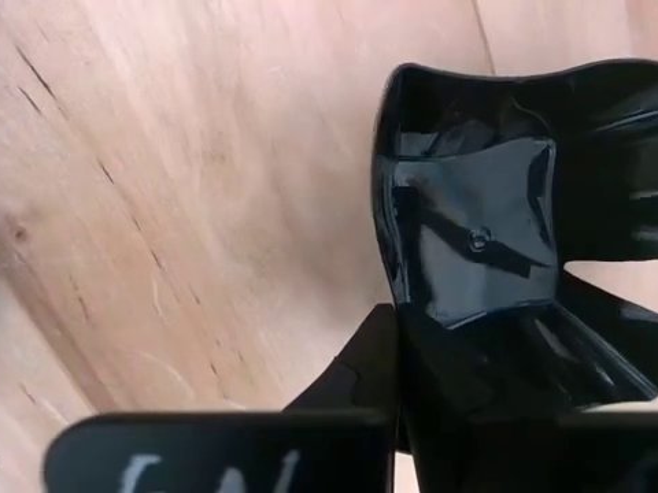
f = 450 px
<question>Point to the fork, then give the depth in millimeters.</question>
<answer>not found</answer>
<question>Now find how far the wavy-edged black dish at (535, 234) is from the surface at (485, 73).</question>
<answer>46 millimetres</answer>
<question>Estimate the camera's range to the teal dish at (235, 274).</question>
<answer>teal dish not found</answer>
